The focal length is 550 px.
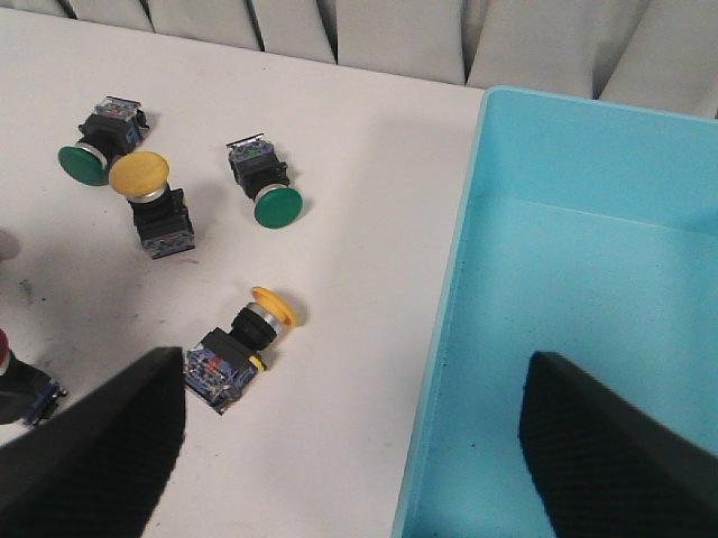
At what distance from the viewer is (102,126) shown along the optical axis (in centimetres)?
46.7

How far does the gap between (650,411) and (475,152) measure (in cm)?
19.8

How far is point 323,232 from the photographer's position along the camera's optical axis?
0.44 m

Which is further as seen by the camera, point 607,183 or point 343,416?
point 607,183

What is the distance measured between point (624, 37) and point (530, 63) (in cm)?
7.4

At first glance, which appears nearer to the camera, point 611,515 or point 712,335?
point 611,515

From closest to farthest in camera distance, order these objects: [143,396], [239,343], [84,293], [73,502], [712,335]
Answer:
1. [73,502]
2. [143,396]
3. [239,343]
4. [712,335]
5. [84,293]

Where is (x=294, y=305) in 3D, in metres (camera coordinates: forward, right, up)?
(0.401, -0.044, -0.036)

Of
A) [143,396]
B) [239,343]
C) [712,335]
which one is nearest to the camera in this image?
[143,396]

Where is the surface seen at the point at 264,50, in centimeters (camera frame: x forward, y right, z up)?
(57.1, -9.4, 21.1)

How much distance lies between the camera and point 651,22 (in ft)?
1.38

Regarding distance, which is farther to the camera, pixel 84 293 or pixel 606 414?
pixel 84 293

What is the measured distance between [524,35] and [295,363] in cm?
32.4

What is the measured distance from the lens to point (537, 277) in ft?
1.33

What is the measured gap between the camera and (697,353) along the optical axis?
373 millimetres

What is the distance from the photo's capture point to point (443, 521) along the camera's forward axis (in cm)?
31.9

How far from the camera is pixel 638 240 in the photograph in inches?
16.63

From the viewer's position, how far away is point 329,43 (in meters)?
0.54

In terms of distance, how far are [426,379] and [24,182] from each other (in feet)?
1.31

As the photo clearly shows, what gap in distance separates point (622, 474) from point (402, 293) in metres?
0.33

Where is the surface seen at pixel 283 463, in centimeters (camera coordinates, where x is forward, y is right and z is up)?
(33.9, -4.4, -12.7)

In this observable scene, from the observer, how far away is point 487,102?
0.37 m

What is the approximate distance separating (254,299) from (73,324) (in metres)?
0.13
